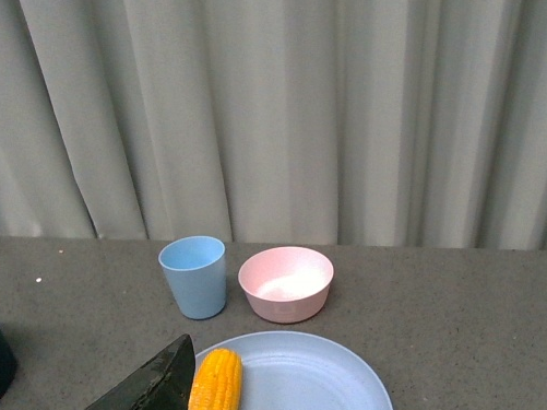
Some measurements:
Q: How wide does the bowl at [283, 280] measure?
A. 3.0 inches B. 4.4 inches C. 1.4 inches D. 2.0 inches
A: B
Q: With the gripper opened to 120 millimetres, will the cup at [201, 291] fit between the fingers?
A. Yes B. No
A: A
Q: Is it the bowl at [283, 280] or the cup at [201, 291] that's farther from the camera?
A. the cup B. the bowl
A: B
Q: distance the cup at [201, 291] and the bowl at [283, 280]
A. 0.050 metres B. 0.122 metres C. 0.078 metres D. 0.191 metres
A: B
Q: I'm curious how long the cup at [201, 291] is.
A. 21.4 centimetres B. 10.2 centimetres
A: B
